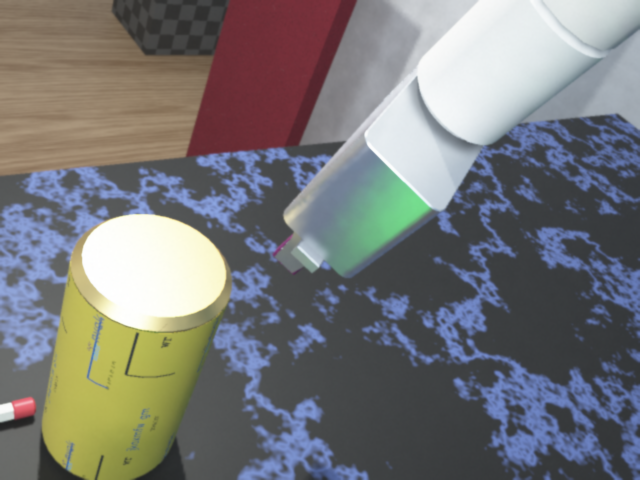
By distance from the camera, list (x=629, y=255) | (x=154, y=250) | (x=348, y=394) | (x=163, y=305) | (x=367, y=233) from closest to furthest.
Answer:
(x=367, y=233) < (x=163, y=305) < (x=154, y=250) < (x=348, y=394) < (x=629, y=255)

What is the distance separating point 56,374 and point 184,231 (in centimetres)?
8.4

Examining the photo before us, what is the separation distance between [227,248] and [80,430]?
203mm

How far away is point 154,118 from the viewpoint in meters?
2.029

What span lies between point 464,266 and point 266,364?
21.9cm

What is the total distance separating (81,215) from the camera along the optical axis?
0.466m

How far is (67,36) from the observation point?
2.191m

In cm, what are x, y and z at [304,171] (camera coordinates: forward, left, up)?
(59.8, 1.3, 5.8)

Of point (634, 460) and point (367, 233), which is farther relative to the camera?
point (634, 460)

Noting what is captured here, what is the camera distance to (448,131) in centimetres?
25.1

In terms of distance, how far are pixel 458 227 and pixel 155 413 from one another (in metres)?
0.377

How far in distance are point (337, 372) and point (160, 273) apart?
19.0cm

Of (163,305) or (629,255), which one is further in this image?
(629,255)

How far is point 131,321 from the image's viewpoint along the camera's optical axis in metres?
0.264

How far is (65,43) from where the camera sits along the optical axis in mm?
2157

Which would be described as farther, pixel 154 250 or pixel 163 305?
pixel 154 250

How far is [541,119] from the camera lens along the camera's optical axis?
224.1 cm

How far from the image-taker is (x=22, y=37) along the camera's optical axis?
6.886 feet

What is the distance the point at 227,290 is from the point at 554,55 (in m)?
0.156

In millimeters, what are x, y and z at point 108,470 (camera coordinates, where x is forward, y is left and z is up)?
(327, 99, -108)

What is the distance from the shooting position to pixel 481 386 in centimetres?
48.0

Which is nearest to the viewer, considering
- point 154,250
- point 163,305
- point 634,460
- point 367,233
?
point 367,233

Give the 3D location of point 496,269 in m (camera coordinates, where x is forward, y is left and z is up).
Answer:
(0.590, -0.149, -0.025)
